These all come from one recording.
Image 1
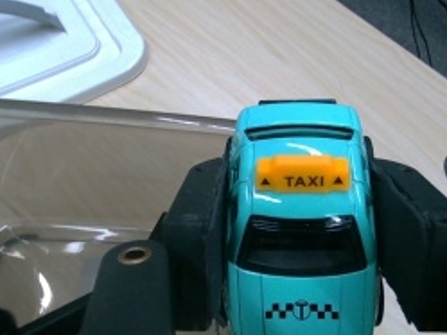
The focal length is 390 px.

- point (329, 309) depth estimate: 80 mm
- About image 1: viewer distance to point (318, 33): 409 mm
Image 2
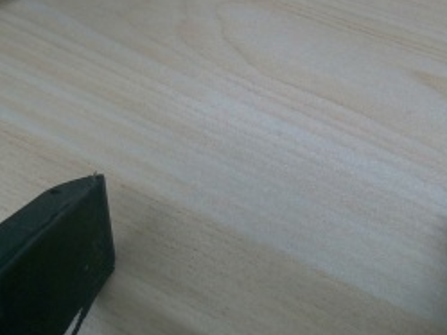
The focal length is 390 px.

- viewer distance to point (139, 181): 108 mm
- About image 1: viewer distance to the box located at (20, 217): 305 mm
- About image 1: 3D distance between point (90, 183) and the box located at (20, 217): 87 mm
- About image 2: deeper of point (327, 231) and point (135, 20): point (135, 20)
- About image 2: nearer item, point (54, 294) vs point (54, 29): point (54, 294)
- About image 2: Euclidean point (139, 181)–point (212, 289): 35 mm
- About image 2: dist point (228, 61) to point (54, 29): 61 mm
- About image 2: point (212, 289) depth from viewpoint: 93 mm
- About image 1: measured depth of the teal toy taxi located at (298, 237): 83 mm
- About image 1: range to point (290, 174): 85 mm
